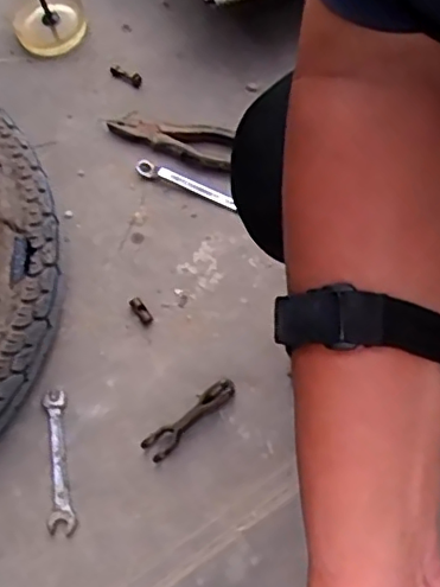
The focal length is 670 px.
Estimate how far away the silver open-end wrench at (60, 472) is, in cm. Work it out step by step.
Edges: (58, 390), (65, 536)
Real span parallel to the image plane: about 12.1 cm
Span in pixels = sqrt((65 - 58)^2 + (536 - 390)^2) = 146 px
Distance from the camera = focal length * real span / span in pixels = 670 * 12.1 / 146 = 55.5 cm
